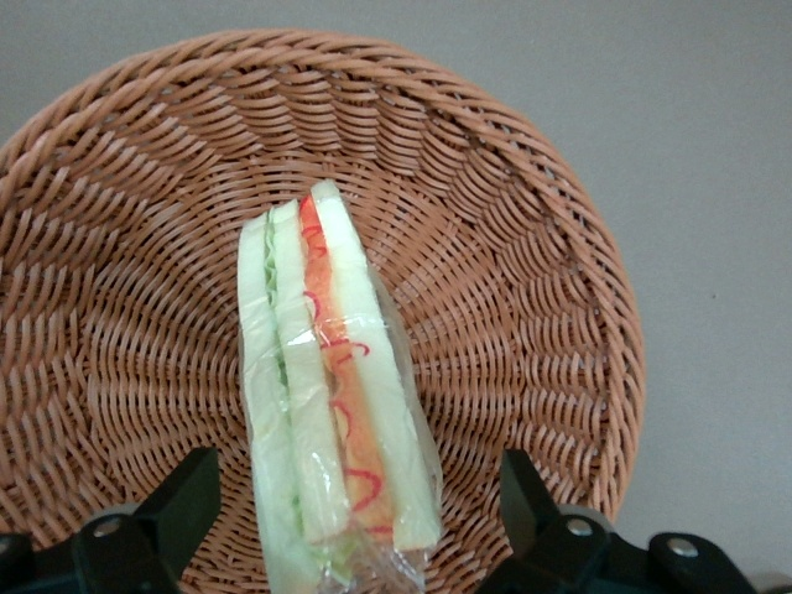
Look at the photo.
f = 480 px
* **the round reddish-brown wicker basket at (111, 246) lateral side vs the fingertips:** left
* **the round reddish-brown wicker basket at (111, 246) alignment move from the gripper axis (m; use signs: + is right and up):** [-0.123, 0.068]
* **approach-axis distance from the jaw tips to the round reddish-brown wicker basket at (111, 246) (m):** 0.074
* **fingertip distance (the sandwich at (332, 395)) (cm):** 3.5
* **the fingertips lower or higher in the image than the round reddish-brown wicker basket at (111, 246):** lower
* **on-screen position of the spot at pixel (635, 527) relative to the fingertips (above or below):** below
